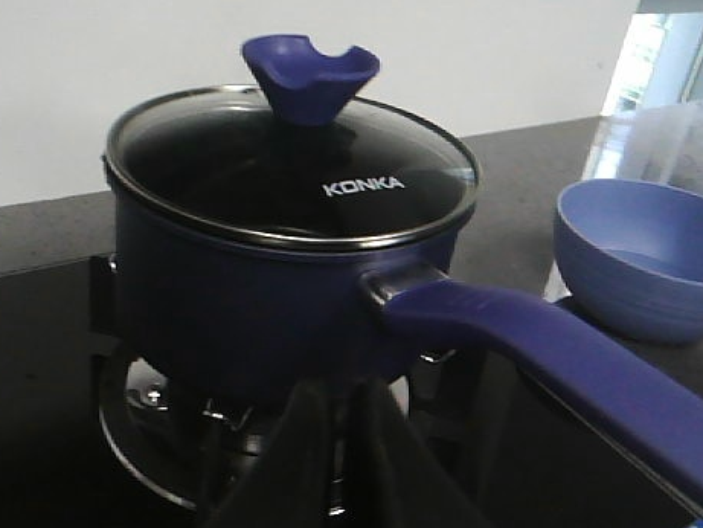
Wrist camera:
**how much further back is the point at (17, 241) compared to the point at (314, 223)**
About 22.5 centimeters.

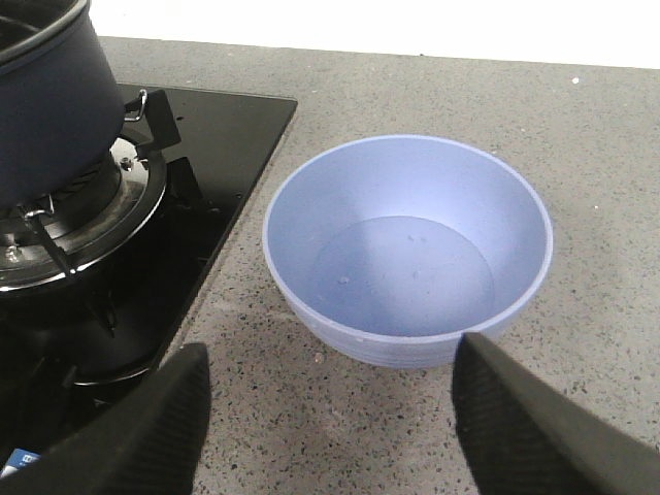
**how much further back is the point at (300, 105) compared to the point at (627, 232)**
About 13.4 centimeters.

